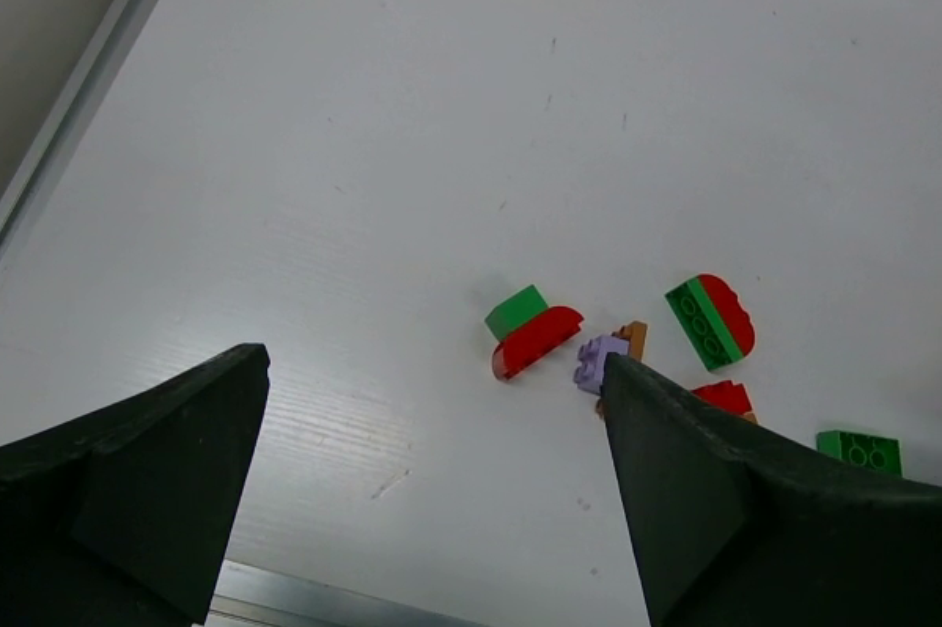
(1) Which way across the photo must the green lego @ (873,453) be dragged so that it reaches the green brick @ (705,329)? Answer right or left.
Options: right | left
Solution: left
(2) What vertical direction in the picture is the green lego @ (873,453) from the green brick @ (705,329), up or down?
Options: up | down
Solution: down
